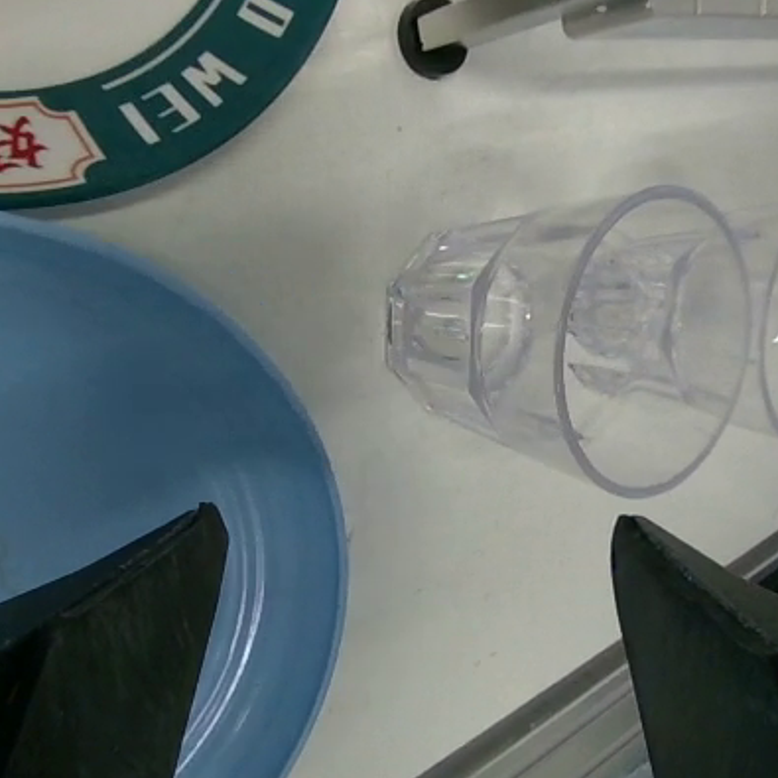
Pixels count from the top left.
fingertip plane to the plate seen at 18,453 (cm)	4
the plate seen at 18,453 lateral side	left
